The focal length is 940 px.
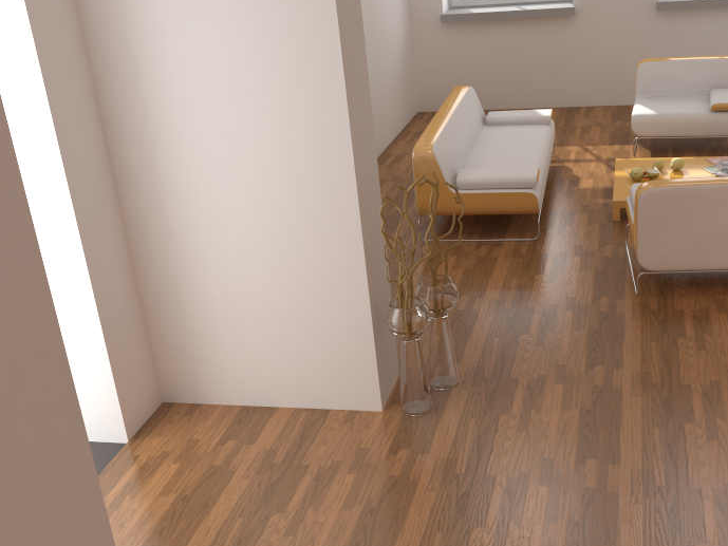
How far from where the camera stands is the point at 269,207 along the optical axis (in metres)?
4.10

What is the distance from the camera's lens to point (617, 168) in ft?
22.7

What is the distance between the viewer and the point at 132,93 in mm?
4054

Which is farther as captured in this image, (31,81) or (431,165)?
(431,165)

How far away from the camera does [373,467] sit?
13.0ft

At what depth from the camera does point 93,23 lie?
397 cm

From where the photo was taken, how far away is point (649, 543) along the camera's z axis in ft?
10.9

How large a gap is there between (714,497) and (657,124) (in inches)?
182

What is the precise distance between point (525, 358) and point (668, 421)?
0.87 m

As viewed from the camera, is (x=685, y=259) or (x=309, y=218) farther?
(x=685, y=259)

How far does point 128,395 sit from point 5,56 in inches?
62.1

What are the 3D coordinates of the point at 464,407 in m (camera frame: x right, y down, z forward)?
(0.46, 0.62, 4.32)

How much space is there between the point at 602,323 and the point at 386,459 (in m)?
1.60

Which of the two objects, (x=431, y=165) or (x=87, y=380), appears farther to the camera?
(x=431, y=165)

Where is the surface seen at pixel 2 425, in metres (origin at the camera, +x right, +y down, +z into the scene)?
(-0.67, 0.28, 1.79)

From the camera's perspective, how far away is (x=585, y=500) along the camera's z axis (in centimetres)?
359

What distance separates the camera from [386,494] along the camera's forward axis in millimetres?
3770

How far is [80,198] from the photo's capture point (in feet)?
13.1

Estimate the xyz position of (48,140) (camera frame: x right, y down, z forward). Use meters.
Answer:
(-1.27, -0.53, 3.85)

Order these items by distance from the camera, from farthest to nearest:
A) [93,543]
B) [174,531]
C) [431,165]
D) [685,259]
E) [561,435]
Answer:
1. [431,165]
2. [685,259]
3. [561,435]
4. [174,531]
5. [93,543]

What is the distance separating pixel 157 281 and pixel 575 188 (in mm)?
3753

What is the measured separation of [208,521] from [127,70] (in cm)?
190

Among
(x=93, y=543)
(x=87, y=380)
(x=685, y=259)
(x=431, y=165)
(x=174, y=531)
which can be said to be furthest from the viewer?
(x=431, y=165)
